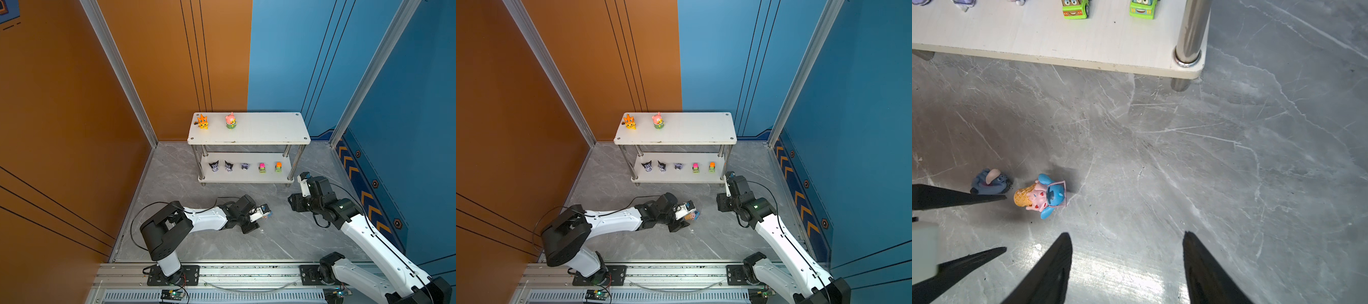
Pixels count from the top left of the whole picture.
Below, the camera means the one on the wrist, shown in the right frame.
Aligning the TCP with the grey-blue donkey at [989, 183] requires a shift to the left.
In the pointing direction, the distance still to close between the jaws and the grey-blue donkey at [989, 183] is 0.143m.
